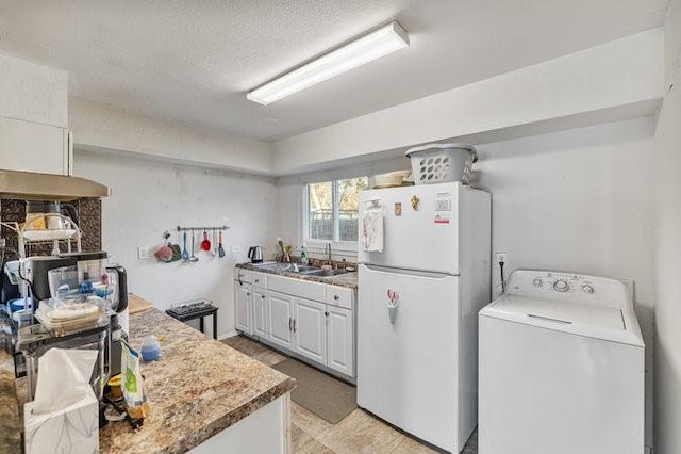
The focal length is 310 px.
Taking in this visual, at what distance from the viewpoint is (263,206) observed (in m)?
4.12

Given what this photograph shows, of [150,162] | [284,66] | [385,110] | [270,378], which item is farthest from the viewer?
[150,162]

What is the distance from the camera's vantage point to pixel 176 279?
3311 millimetres

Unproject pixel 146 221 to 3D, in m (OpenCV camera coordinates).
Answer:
(-1.92, -0.06, 3.11)

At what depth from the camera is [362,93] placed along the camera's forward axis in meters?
2.28

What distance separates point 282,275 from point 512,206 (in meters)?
2.15

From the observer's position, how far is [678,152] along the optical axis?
1.21m

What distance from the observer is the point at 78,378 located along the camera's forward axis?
2.47ft

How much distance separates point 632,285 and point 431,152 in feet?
4.63

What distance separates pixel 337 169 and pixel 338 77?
157cm

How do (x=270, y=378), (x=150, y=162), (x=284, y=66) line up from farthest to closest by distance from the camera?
(x=150, y=162) → (x=284, y=66) → (x=270, y=378)

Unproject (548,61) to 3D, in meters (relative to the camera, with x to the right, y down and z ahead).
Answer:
(1.22, -0.97, 1.84)

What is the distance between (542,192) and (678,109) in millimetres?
989

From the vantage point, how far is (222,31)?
155 centimetres

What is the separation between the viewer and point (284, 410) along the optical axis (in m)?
1.12

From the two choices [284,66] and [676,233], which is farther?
[284,66]

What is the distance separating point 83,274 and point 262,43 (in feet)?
4.61

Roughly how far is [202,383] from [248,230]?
2.97 m

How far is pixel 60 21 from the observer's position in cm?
147

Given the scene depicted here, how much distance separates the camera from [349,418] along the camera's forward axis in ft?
7.51

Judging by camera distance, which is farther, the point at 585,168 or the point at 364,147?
the point at 364,147

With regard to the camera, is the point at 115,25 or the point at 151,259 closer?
the point at 115,25

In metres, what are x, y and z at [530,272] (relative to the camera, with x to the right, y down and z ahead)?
(1.25, 0.30, 2.07)
